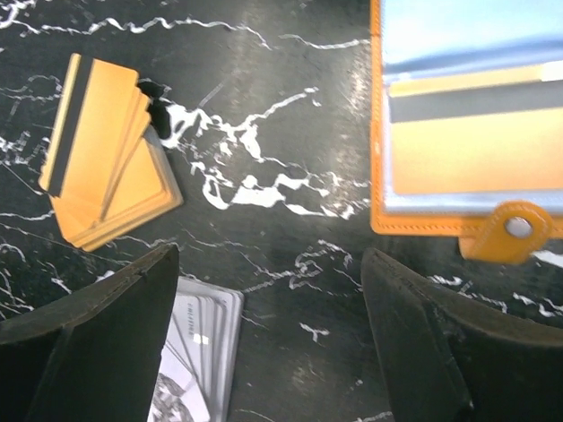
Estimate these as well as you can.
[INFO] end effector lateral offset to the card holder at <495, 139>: Right by 10 centimetres.
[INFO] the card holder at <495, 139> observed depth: 17 centimetres.
